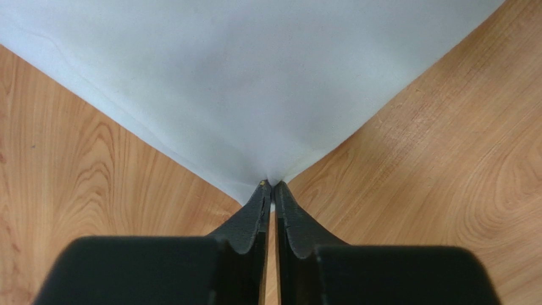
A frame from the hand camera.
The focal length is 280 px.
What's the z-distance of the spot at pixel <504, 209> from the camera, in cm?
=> 14.2 centimeters
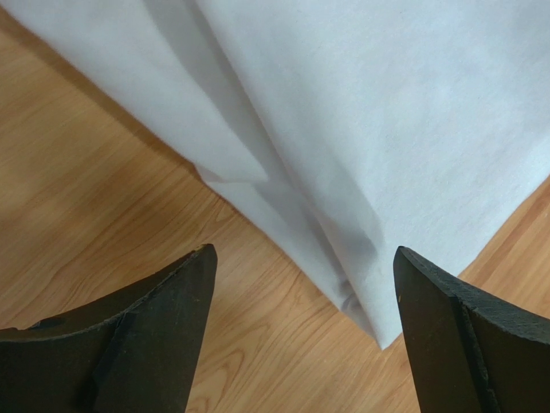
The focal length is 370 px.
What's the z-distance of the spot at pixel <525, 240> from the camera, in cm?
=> 26.8 centimeters
